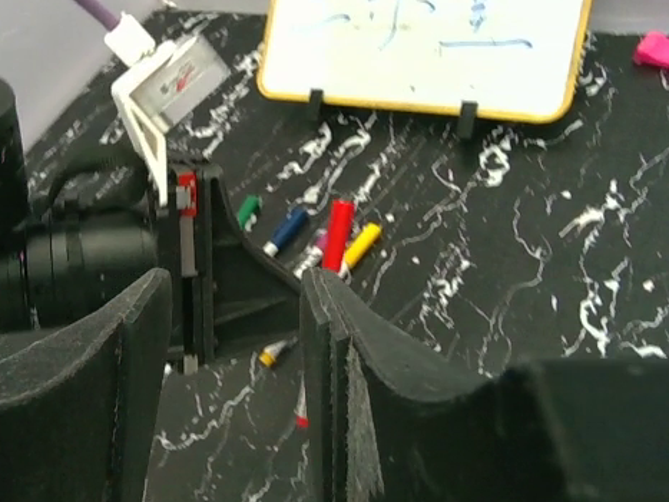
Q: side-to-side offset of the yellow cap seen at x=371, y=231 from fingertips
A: 9.8 cm to the right
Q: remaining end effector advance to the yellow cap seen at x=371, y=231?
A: 20.0 cm
